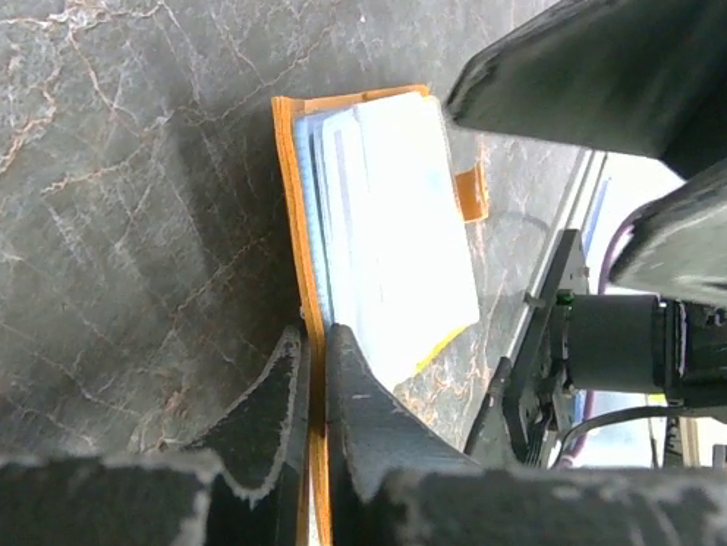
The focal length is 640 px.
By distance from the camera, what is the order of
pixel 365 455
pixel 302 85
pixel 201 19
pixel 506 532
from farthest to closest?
pixel 302 85 → pixel 201 19 → pixel 365 455 → pixel 506 532

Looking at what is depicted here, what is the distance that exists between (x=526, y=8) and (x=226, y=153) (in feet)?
1.066

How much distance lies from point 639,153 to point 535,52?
0.059 meters

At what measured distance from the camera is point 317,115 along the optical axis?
14.2 cm

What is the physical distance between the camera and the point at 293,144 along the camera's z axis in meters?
0.134

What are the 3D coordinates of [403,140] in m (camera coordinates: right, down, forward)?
(0.010, -0.035, 0.168)

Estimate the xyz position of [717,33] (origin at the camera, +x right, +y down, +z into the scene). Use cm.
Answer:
(8.0, -5.4, 14.6)

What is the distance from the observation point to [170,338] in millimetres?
145

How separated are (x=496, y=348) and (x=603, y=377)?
0.096 metres

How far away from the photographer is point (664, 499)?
0.034 m

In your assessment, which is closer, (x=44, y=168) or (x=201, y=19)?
(x=44, y=168)

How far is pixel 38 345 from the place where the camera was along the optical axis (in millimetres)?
117

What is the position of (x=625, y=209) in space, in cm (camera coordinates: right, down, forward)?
(28.7, -7.1, 71.2)

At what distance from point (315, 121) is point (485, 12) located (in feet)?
0.810

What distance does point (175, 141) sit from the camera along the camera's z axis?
0.484 ft

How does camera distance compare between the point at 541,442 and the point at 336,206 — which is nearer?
the point at 336,206

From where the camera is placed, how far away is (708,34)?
14.5 centimetres

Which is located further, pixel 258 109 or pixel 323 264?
pixel 258 109

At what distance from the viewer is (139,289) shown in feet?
0.453

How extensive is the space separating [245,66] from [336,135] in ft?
0.150

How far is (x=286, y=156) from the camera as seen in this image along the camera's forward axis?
0.439 ft

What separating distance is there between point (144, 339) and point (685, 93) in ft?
0.463

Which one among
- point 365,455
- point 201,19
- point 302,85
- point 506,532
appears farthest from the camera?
point 302,85
